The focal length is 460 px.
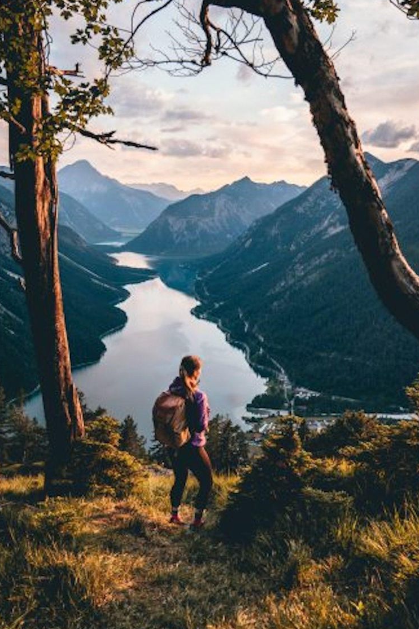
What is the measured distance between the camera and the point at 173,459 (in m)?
7.58

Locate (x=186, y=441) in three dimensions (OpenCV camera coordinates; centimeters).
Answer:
(-36, 198, 724)

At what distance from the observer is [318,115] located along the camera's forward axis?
4.09m

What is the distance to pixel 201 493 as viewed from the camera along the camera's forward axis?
23.9 ft

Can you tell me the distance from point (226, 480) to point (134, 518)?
3810 millimetres

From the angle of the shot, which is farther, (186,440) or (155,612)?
(186,440)

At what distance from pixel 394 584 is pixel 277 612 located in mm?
1071

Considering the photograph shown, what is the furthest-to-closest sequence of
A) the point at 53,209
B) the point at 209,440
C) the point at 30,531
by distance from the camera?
the point at 209,440, the point at 53,209, the point at 30,531

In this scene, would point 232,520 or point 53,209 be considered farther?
point 53,209

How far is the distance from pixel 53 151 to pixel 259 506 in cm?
568

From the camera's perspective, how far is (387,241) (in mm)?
4015

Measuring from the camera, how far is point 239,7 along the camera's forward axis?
14.6ft

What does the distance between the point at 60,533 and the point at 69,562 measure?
0.92 meters

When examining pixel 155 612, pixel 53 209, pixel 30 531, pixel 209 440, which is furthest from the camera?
pixel 209 440

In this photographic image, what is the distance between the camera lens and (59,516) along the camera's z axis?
566 centimetres

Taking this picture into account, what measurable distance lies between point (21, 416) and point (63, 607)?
241ft

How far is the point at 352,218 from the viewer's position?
413 cm

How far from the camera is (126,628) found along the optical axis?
13.5 ft

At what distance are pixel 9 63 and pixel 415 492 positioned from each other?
25.2 feet

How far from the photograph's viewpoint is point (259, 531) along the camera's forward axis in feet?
20.4

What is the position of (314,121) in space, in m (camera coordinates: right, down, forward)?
(0.95, -1.74, 4.13)

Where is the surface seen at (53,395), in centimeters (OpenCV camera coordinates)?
(-282, 147, 849)

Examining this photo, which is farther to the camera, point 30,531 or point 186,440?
point 186,440
